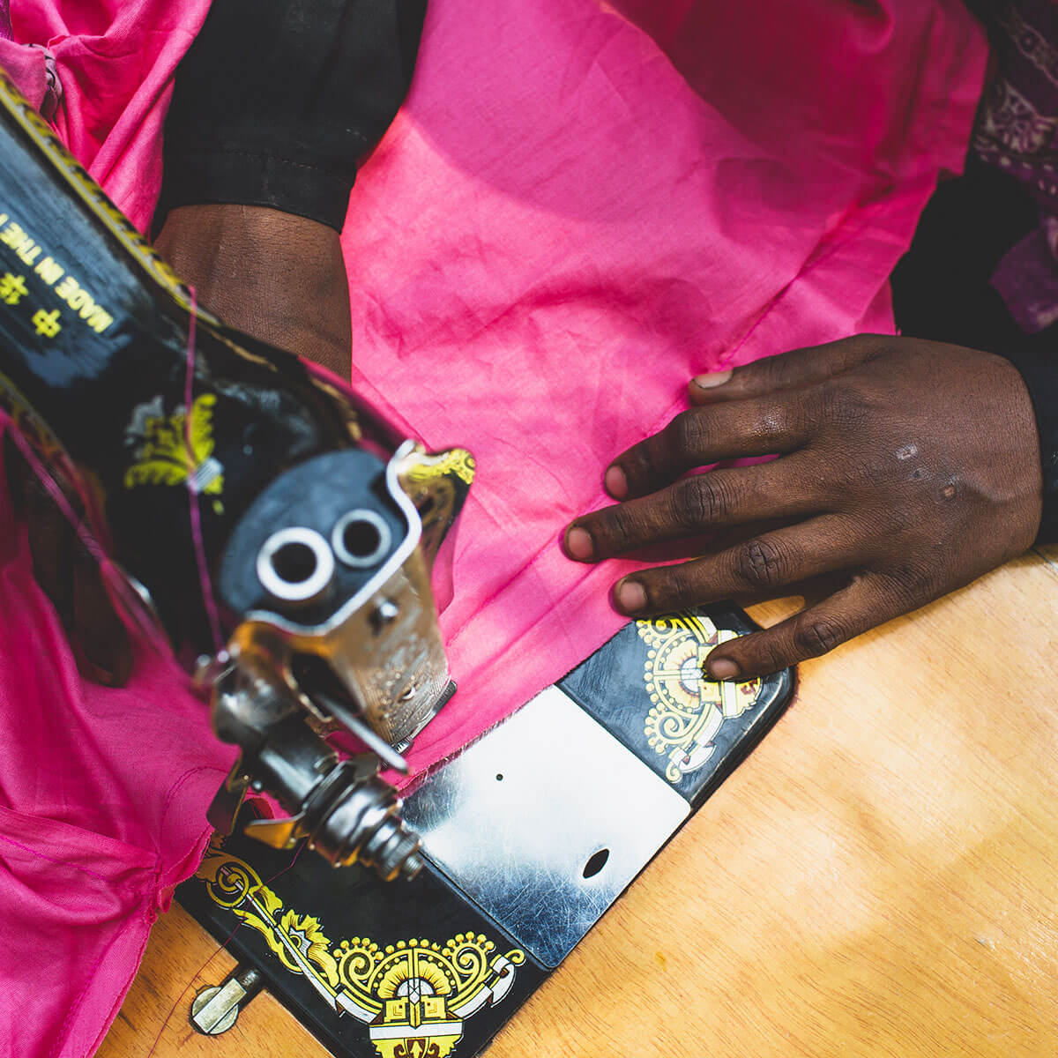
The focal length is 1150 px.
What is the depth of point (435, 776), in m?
0.41
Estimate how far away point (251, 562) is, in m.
0.29
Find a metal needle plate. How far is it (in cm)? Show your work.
Pixel: (544, 822)
Edges: (428, 856), (668, 786)
Size in pixels = √((668 − 428)² + (856 − 786)²) = 250 px
Physical size ≈ 9.0 cm
Depth = focal length × physical size / size in pixels = 1150 × 9.0 / 250 = 41.4 cm
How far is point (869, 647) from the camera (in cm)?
45.4
